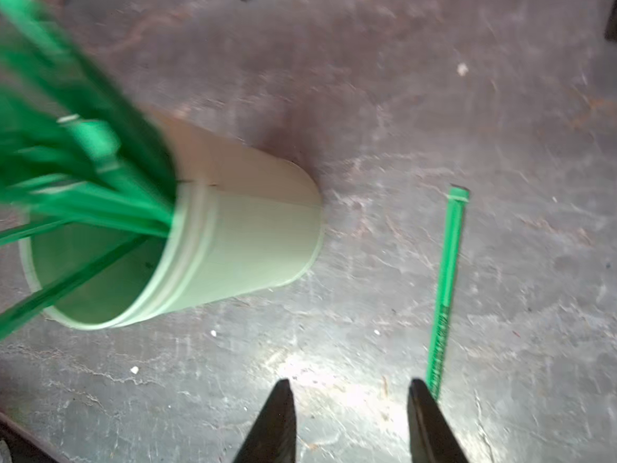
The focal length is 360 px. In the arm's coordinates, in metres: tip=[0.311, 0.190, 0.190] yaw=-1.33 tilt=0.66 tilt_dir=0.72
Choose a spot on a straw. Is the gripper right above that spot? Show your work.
Straw: pixel (447, 286)
Going straight down, the gripper lands at: (437, 302)
Gap right in the picture ≈ 0.007 m
Gap up in the picture ≈ 0.013 m
Picture right, in the arm's axes = (cos(yaw), sin(yaw)) = (cos(-1.33), sin(-1.33)) = (0.238, -0.971)
Picture up, in the arm's axes = (-sin(yaw), cos(yaw)) = (0.971, 0.238)
Move = gap right × picture right + gap up × picture up = 0.007 × (0.238, -0.971) + 0.013 × (0.971, 0.238) = (0.014, -0.004) m
Goal = tip + move = (0.311, 0.190) + (0.014, -0.004) = (0.325, 0.186) m
Length of the move = √(0.014² + (-0.004)²) = 0.015 m
Lined up (within 0.02 m)? 0.015 < 0.02, so yes
